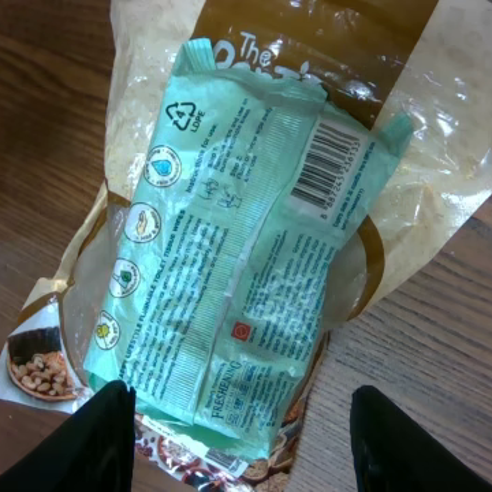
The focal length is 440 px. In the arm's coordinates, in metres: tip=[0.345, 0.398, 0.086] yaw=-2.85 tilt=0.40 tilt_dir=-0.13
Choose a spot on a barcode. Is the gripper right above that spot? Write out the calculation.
Barcode: at (332, 149)
Going straight down, the gripper lands at: (312, 315)
Error right in the image ~ 0.002 m
Error up in the image ~ 0.052 m
Image right, in the arm's axes = (cos(yaw), sin(yaw)) = (cos(-2.85), sin(-2.85)) = (-0.958, -0.287)
Image up, in the arm's axes = (-sin(yaw), cos(yaw)) = (0.287, -0.958)
Move = error right * image right + error up * image up = 0.002 * (-0.958, -0.287) + 0.052 * (0.287, -0.958) = (0.013, -0.050) m
Goal = tip + move = (0.345, 0.398) + (0.013, -0.050) = (0.358, 0.348) m
Length of the move = sqrt(0.013**2 + (-0.050)**2) = 0.052 m
Lined up (within 0.02 m)? 0.052 >= 0.02, so no
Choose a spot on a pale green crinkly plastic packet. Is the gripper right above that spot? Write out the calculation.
Pale green crinkly plastic packet: at (268, 170)
Going straight down, the gripper lands at: (312, 315)
Error right in the image ~ -0.016 m
Error up in the image ~ 0.044 m
Image right, in the arm's axes = (cos(yaw), sin(yaw)) = (cos(-2.85), sin(-2.85)) = (-0.958, -0.287)
Image up, in the arm's axes = (-sin(yaw), cos(yaw)) = (0.287, -0.958)
Move = error right * image right + error up * image up = -0.016 * (-0.958, -0.287) + 0.044 * (0.287, -0.958) = (0.028, -0.038) m
Goal = tip + move = (0.345, 0.398) + (0.028, -0.038) = (0.373, 0.360) m
Length of the move = sqrt(0.028**2 + (-0.038)**2) = 0.047 m
Lined up (within 0.02 m)? 0.047 >= 0.02, so no
